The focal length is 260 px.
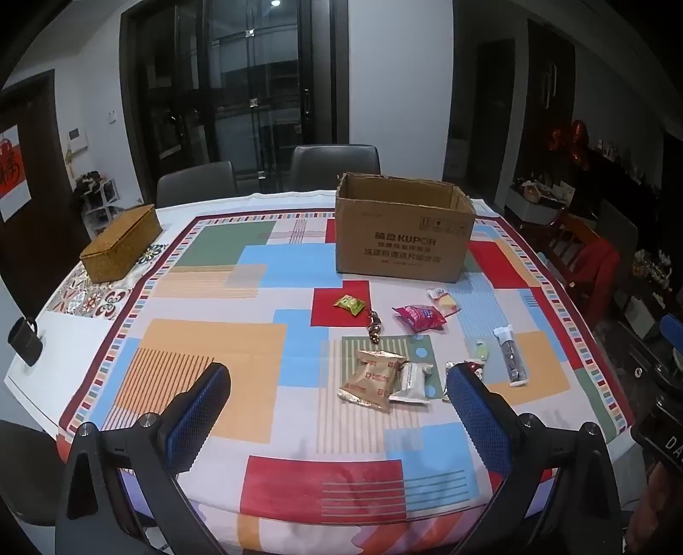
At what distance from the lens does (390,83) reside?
3.580 feet

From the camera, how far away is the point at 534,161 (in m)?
1.854

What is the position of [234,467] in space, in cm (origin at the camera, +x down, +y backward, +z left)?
(20.3, -23.4, 11.9)

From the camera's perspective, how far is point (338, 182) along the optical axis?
3.387 feet

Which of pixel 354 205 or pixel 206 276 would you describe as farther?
pixel 206 276

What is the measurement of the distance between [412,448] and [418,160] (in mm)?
1549

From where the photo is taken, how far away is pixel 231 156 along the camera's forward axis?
1502mm

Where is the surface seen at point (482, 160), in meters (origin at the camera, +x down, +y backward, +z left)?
(-1.650, -2.682, -1.828)

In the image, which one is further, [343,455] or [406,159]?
[406,159]

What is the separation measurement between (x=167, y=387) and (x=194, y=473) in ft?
0.454

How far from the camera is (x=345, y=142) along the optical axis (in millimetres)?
1359

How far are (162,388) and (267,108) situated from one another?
1.608 metres

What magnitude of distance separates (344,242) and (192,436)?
40.1 centimetres

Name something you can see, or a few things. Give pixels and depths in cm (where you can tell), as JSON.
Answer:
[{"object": "dark mug", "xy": [26, 342]}, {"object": "clear tube pack", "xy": [510, 357]}, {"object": "open cardboard box", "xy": [404, 231], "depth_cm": 40.9}, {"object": "woven lidded basket", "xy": [122, 243], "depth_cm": 49.2}, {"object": "patchwork tablecloth", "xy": [256, 299], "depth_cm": 44.3}]

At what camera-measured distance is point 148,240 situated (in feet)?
1.997

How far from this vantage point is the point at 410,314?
376 millimetres

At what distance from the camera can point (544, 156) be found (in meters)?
1.779

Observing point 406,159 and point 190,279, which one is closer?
point 190,279
